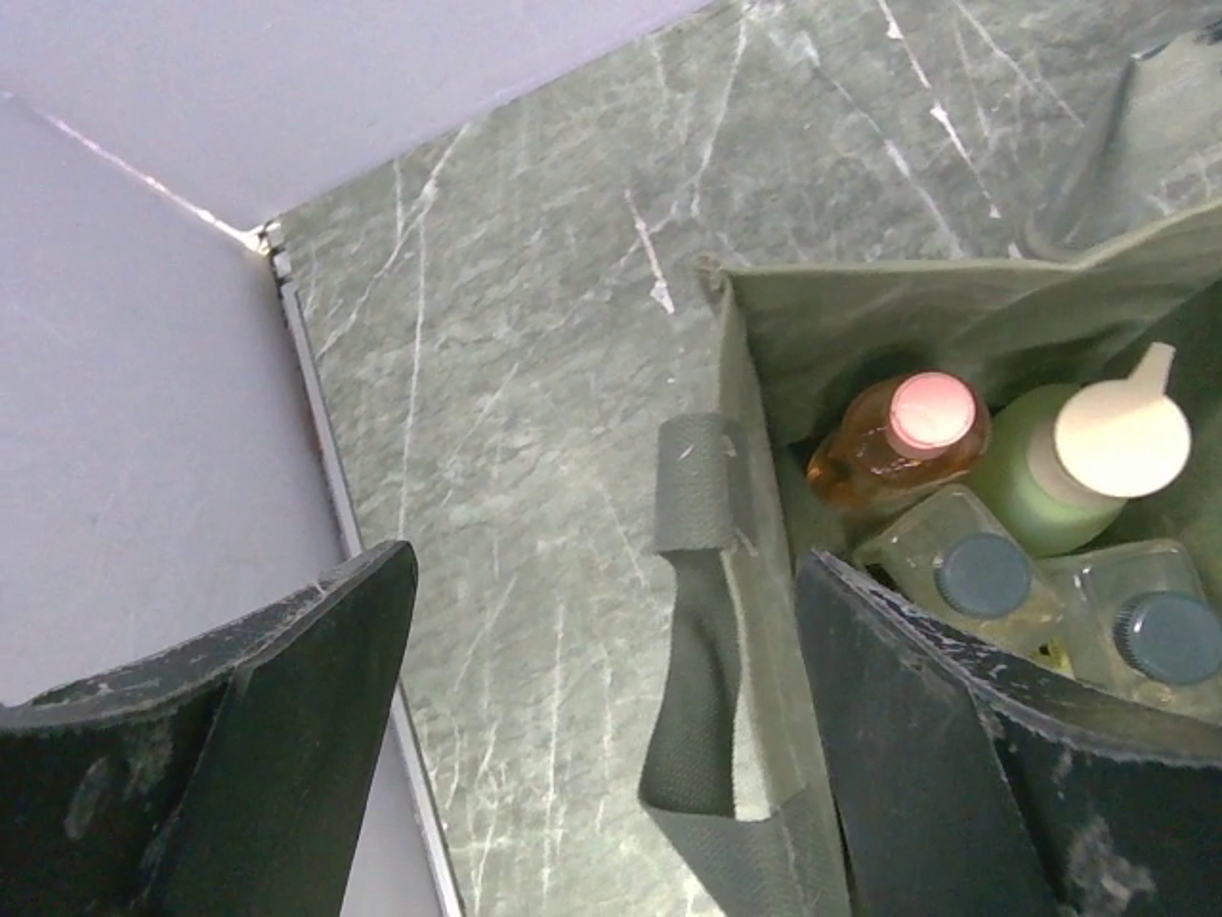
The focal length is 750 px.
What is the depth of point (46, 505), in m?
0.37
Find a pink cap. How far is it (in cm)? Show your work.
Location: (930, 402)
Edges: (890, 415), (974, 415)
Span in the image = 974 − 890 = 84 px
Physical span ≈ 3.1 cm
Distance from the camera = focal length × physical span / span in the image = 750 × 3.1 / 84 = 27.7 cm
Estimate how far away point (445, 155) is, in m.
0.60
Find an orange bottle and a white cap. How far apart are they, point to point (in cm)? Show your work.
Orange bottle: at (909, 434), depth ≈ 29.5 cm
White cap: at (1121, 438), depth ≈ 29.5 cm
Offset in the image plane ≈ 8.6 cm
Depth offset = 29.5 − 29.5 = 0.0 cm
Total distance = √(offset in the image plane² + depth offset²) = √(8.6² + 0.0²) = 8.6 cm
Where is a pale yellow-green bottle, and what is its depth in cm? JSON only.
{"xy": [1075, 449], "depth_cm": 29.9}
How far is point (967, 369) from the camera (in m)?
0.38
